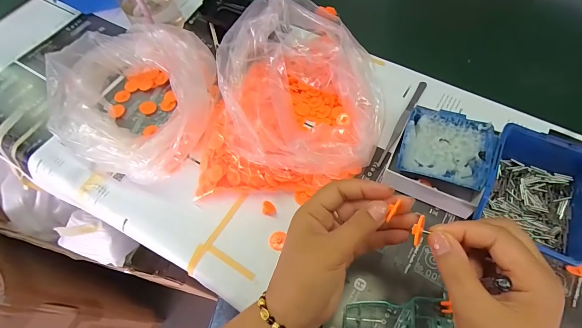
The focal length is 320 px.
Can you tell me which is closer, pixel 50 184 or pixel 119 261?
pixel 50 184

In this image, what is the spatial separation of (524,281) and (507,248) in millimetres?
21

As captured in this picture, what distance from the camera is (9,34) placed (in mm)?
616

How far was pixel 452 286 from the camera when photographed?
0.20 m

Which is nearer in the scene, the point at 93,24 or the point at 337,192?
the point at 337,192

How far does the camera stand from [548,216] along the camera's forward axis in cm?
33.7

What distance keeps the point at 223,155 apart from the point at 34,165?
27.8 centimetres

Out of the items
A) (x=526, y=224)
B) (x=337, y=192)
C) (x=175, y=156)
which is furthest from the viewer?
(x=175, y=156)

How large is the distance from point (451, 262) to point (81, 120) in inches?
18.19

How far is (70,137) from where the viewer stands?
0.41 metres

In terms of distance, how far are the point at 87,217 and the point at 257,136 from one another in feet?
1.13

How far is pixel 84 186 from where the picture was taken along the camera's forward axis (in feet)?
1.47

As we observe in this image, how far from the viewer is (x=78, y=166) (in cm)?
45.5

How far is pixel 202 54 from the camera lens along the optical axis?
453 millimetres

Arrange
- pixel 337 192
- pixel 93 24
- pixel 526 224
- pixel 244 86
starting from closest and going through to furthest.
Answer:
pixel 337 192
pixel 526 224
pixel 244 86
pixel 93 24

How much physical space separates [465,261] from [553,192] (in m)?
0.24

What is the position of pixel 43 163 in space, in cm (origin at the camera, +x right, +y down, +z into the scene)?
(-34.0, 0.0, 47.4)

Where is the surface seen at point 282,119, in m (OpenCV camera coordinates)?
(-0.008, -0.058, 0.421)

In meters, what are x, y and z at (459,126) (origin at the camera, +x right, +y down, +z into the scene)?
(0.205, -0.045, 0.376)

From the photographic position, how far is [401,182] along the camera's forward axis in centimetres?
36.8

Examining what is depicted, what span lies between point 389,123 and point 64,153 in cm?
44.8

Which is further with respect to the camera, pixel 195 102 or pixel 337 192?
pixel 195 102

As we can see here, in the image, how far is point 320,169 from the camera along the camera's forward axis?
0.39 metres
